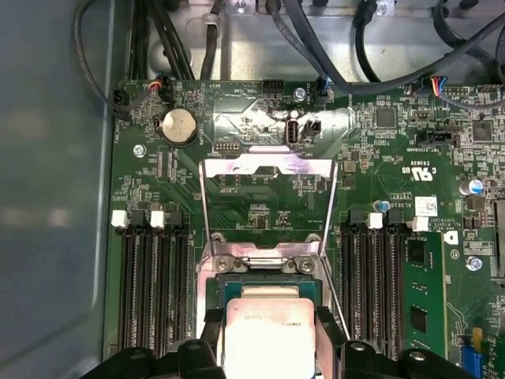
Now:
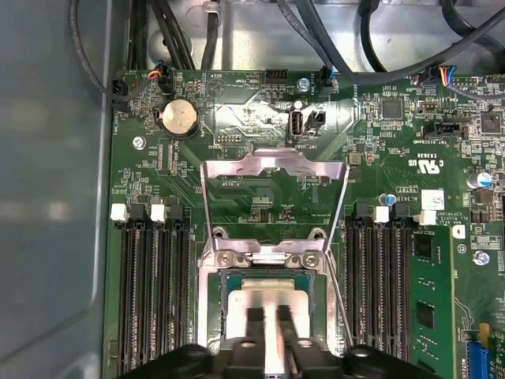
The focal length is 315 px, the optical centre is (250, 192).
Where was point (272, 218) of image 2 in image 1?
[269, 224]
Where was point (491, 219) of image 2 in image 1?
[484, 225]
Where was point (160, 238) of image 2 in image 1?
[159, 243]
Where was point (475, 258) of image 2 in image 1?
[468, 264]
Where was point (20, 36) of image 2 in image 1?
[27, 51]
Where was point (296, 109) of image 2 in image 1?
[292, 118]
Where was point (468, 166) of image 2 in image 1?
[460, 174]
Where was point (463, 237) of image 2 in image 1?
[456, 243]
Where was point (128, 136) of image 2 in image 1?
[128, 144]
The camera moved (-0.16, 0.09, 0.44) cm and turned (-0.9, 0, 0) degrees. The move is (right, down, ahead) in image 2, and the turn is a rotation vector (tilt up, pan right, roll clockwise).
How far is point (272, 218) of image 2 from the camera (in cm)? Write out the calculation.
In image 1: (269, 224)
Lens distortion: small
Without the rotation = (269, 224) rotated by (0.9, 0, 0) degrees = (269, 219)
Shift in x = 269 − 272 = -3 px, too small to triangulate
Depth ≈ 17.6 cm
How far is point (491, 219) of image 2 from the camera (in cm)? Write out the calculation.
In image 1: (484, 225)
Lens distortion: small
Without the rotation = (484, 225) rotated by (0.9, 0, 0) degrees = (484, 220)
Shift in x = 484 − 491 = -7 px, too small to triangulate
Depth ≈ 17.6 cm
